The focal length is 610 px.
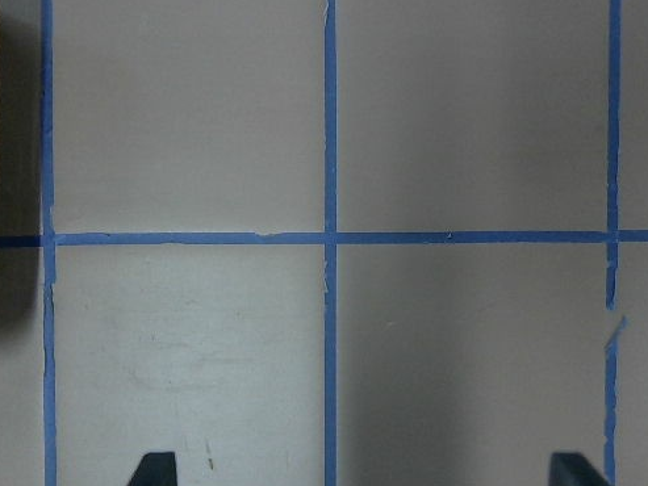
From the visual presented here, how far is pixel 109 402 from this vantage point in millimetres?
518

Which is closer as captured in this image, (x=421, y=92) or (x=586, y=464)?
(x=586, y=464)

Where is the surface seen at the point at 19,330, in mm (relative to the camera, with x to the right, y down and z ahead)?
(-261, 75, 516)

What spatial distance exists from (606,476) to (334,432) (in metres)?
0.238

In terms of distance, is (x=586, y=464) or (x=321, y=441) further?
(x=321, y=441)

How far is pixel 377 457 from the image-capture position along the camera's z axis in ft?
1.719

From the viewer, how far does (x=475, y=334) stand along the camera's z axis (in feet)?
1.723

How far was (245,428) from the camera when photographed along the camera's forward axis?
52.1 centimetres

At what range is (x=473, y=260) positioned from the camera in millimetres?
524

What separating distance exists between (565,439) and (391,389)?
157mm

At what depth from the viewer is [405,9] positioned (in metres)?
0.521

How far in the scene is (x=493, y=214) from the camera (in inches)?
20.65

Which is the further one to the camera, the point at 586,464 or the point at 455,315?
the point at 455,315

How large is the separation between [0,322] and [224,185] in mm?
224

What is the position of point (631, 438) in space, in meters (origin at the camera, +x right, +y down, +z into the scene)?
(0.265, 0.169, 0.530)

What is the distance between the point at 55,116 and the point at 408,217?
312mm

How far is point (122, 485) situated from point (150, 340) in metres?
0.127

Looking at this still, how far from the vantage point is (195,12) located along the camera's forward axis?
517 millimetres

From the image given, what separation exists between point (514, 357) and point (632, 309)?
110 millimetres

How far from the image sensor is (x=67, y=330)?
1.695ft

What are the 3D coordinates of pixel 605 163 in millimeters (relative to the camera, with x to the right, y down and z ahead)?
(240, -68, 527)
